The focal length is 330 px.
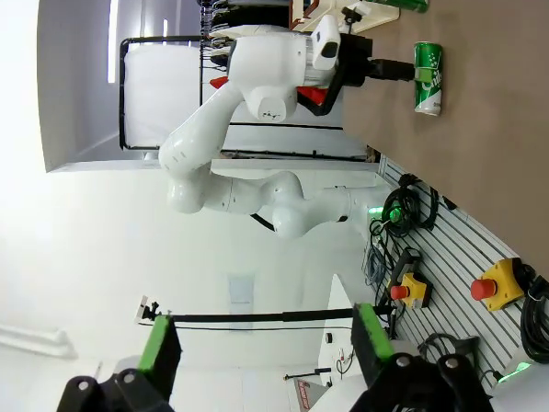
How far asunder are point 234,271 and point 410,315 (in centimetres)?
134.7

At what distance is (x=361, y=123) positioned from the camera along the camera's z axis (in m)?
0.949

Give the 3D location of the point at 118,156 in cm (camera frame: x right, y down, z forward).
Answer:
(-160.5, -51.4, 311.8)

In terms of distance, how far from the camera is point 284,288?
214.9 centimetres

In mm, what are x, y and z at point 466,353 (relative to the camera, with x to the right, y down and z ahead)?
(418, 317, 581)

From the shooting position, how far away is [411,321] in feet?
2.925

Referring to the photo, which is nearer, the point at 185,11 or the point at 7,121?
the point at 7,121

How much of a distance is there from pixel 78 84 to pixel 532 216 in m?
2.790

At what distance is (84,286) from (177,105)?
5.266ft

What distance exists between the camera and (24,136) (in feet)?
5.477

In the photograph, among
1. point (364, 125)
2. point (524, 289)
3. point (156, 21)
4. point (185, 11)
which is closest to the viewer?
point (524, 289)

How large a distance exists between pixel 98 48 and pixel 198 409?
3108 mm

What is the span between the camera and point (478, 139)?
1.463 feet

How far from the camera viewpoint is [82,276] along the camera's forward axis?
2.012 meters

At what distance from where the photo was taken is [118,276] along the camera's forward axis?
6.647 ft

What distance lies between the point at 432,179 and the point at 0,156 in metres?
2.444

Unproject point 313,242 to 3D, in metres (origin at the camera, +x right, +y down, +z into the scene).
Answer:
(0.240, 0.225, 2.031)

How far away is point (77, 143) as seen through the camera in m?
2.231

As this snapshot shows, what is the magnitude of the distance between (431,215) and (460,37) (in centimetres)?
48.1

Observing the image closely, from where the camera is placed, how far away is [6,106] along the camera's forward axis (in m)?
1.585

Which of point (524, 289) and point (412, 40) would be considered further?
point (412, 40)

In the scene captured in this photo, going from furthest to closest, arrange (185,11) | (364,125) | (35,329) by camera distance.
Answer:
(185,11) → (35,329) → (364,125)

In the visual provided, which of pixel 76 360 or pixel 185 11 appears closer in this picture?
pixel 76 360
